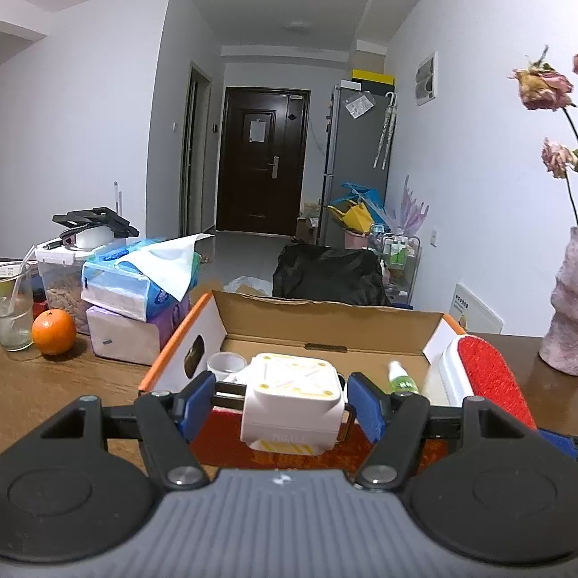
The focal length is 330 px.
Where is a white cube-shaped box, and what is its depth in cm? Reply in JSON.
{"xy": [292, 403], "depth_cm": 12.6}
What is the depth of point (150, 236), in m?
2.663
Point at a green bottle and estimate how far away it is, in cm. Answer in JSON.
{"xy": [403, 380], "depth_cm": 34.4}
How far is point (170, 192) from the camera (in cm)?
300.2
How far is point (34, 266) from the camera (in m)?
0.413
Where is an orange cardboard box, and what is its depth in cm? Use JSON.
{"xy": [178, 343], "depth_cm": 31.0}
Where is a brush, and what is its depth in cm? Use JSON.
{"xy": [485, 378], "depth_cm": 18.4}
